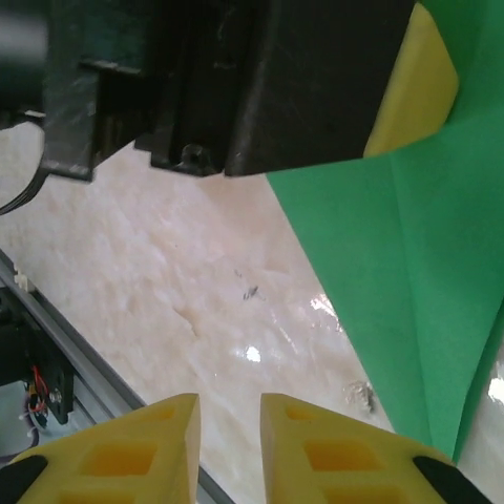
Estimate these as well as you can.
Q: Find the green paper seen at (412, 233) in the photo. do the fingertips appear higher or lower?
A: lower
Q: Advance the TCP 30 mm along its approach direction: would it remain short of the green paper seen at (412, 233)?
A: yes
